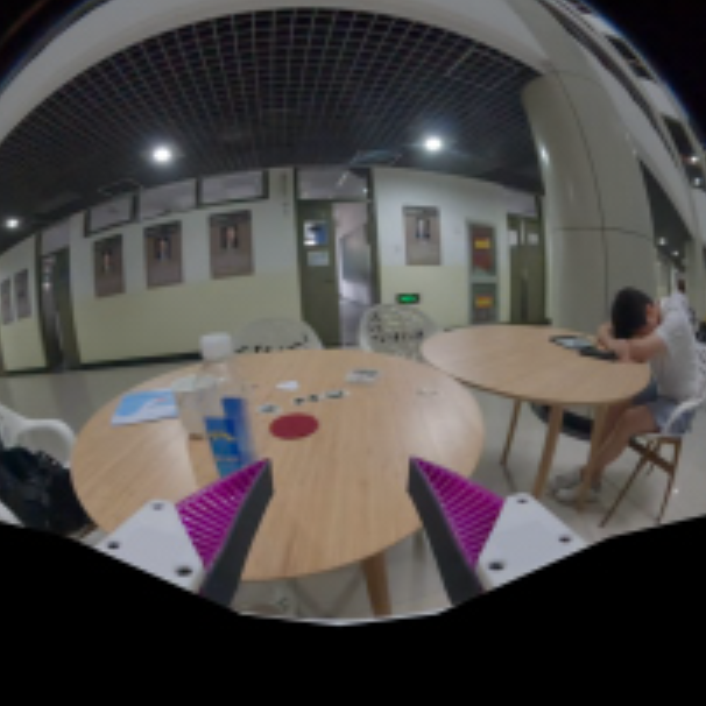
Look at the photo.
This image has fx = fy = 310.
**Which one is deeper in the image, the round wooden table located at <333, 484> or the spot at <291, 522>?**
The round wooden table located at <333, 484>

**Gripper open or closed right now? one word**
Open

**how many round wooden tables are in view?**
There are two round wooden tables.

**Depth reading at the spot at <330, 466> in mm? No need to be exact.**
About 416 millimeters

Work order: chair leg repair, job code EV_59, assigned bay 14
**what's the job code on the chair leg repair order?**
The job code is EV_59.

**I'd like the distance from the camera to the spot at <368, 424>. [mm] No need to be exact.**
About 538 millimeters

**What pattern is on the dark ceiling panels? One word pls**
Grid

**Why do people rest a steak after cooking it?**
Resting lets the juices settle back into the meat so fewer run out when it's cut.

